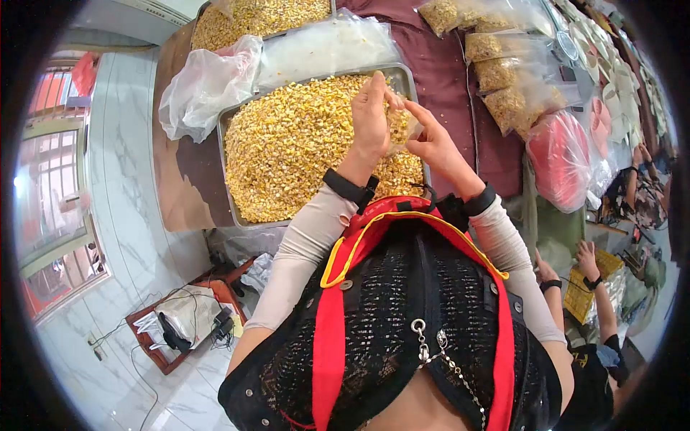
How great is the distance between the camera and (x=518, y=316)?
0.148 m

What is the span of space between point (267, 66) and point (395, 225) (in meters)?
0.590

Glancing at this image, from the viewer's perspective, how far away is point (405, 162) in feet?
1.787

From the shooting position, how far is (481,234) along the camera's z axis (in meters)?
0.291

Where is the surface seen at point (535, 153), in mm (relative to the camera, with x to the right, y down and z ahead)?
(565, -179, 477)

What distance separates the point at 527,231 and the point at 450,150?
531 mm

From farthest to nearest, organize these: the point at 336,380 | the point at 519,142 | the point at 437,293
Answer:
the point at 519,142 → the point at 437,293 → the point at 336,380

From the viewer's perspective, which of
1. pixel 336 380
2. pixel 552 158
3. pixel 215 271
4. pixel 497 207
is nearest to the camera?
pixel 336 380

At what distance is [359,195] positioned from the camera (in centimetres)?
31.7

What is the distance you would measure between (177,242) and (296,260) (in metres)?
1.433

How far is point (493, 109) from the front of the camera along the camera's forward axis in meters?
0.481

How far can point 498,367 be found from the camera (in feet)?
0.330

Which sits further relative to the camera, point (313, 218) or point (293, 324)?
point (313, 218)

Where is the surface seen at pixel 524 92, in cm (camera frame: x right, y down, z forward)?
(49.1, -33.6, 40.3)

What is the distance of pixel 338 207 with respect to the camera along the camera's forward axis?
0.308m

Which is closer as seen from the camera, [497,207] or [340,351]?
[340,351]

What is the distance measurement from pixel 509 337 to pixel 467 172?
8.85 inches

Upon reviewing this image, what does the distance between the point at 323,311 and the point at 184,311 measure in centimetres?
115.4

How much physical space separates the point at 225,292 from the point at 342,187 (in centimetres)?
118.0

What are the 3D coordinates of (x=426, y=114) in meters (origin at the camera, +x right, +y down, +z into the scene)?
(0.115, -0.147, 0.295)

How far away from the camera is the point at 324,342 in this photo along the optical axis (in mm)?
146

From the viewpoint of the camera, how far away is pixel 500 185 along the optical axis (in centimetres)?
56.6
